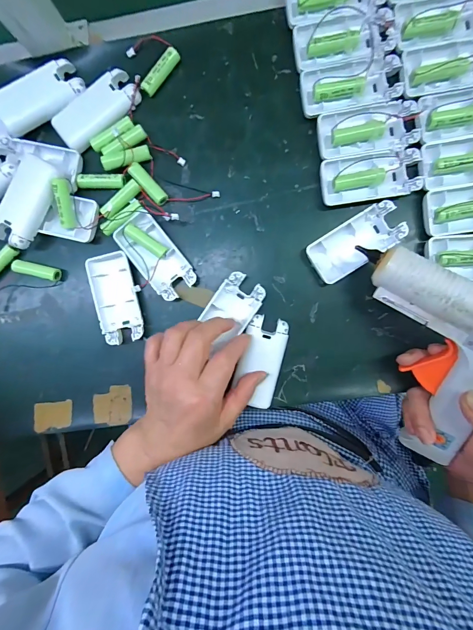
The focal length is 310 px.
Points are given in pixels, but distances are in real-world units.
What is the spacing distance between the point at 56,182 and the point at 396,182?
344 mm

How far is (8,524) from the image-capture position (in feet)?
0.920

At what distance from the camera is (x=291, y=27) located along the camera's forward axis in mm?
309

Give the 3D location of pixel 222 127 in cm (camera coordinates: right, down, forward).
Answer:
(-1.4, -19.8, 32.8)

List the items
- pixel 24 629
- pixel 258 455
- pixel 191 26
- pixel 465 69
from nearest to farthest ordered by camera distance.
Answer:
pixel 24 629 → pixel 258 455 → pixel 465 69 → pixel 191 26

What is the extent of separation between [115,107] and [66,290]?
200 mm

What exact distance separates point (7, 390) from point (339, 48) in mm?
510

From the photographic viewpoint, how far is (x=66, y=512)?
0.266 metres

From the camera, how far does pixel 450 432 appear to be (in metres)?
0.286

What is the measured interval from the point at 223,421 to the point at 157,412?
0.062m

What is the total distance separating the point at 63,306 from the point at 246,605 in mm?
317

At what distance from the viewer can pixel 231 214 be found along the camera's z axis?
1.086 feet

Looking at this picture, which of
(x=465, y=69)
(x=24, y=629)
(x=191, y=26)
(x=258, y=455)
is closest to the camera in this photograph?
(x=24, y=629)

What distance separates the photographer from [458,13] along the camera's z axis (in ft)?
0.955

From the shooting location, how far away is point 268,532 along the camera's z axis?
19.3cm

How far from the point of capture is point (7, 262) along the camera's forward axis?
0.343 m

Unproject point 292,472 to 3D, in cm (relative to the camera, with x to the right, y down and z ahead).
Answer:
(4.3, 12.2, 24.0)

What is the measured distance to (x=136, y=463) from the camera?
0.918ft

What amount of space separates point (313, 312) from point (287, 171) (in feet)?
0.497

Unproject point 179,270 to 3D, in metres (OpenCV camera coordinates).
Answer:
(-0.062, -0.047, 0.333)

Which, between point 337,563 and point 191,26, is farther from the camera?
point 191,26

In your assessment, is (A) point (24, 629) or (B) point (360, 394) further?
(B) point (360, 394)

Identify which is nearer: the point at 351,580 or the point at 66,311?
the point at 351,580
